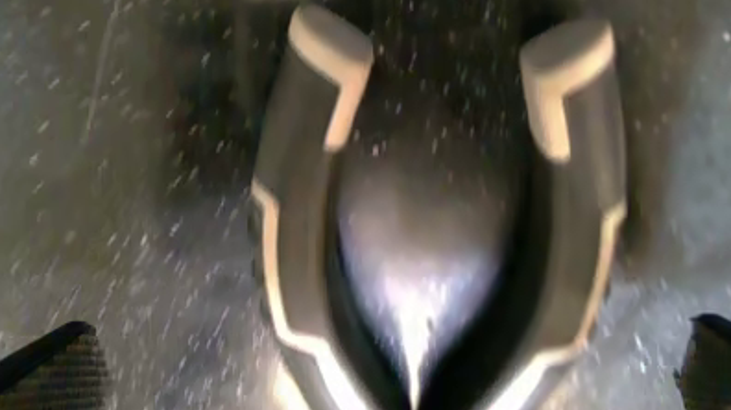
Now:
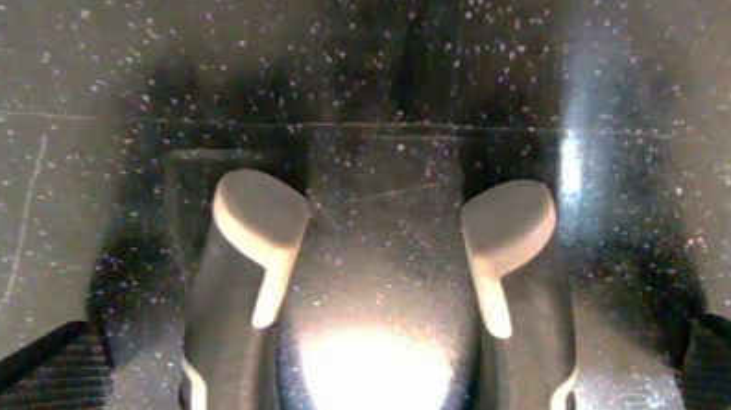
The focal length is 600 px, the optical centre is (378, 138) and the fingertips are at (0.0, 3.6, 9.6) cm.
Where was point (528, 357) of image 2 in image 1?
[584, 179]
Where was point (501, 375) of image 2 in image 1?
[554, 200]
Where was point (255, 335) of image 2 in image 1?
[326, 158]
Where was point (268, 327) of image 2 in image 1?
[338, 153]
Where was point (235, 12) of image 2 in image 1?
out of view
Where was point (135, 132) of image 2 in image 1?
out of view
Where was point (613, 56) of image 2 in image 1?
out of view
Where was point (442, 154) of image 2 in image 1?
out of view
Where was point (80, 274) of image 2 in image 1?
[152, 119]
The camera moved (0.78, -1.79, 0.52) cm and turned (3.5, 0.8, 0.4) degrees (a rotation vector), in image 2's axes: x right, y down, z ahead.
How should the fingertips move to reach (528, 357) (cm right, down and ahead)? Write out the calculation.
In image 1: (584, 179)
Lens distortion: small
With the camera's turn undone = (584, 179) rotated by (-3.5, -0.8, -0.4) degrees = (576, 214)
Disparity in y = 214 - 357 = -143 px
Pixels from centre = 214 - 138 = 76 px
Depth = (focal length · move down - pixels from centre · move ahead) / disparity = (600 · (-1.79) - 76 · 0.52) / (-143) = (-1074 - 39.52) / (-143) = -1113.52 / (-143) = 7.8 cm
Right of the camera = (x - centre x) · depth / focal length = (528 - 378) · 7.8 / 600 = 1.9 cm
Down from the camera = (y - centre y) · depth / focal length = (357 - 138) · 7.8 / 600 = 2.8 cm
From the fingertips = (right, down, depth) - fingertips = (1.9, 2.8, 7.8) - (0.0, 3.6, 9.6) = (1.9, -0.8, -1.8) cm
Between the fingers? maybe
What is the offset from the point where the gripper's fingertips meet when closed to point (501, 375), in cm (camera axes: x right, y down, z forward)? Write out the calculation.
In image 1: (554, 200)
Lens distortion: small
With the camera's turn undone = (554, 200) rotated by (-3.5, -0.8, -0.4) degrees = (547, 236)
Disparity in y = 236 - 375 = -139 px
Pixels from centre = 236 - 138 = 98 px
Depth = (focal length · move down - pixels from centre · move ahead) / disparity = (600 · (-1.79) - 98 · 0.52) / (-139) = (-1074 - 50.96) / (-139) = -1124.96 / (-139) = 8.1 cm
Right of the camera = (x - centre x) · depth / focal length = (501 - 378) · 8.1 / 600 = 1.7 cm
Down from the camera = (y - centre y) · depth / focal length = (375 - 138) · 8.1 / 600 = 3.2 cm
From the fingertips = (right, down, depth) - fingertips = (1.7, 3.2, 8.1) - (0.0, 3.6, 9.6) = (1.7, -0.4, -1.5) cm
Between the fingers? maybe
